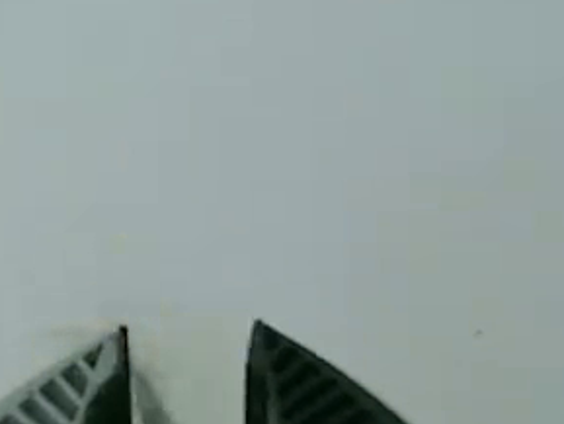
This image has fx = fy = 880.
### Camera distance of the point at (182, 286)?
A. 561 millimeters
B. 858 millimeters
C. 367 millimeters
C

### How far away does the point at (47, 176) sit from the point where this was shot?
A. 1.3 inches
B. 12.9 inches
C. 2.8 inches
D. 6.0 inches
B

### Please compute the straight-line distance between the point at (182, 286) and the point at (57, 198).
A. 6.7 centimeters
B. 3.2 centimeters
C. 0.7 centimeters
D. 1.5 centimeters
A

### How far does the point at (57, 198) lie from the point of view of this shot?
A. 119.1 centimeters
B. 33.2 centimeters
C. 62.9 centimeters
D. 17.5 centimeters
B

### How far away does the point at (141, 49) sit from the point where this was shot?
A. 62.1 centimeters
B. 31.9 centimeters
B

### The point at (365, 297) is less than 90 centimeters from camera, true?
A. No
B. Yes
B

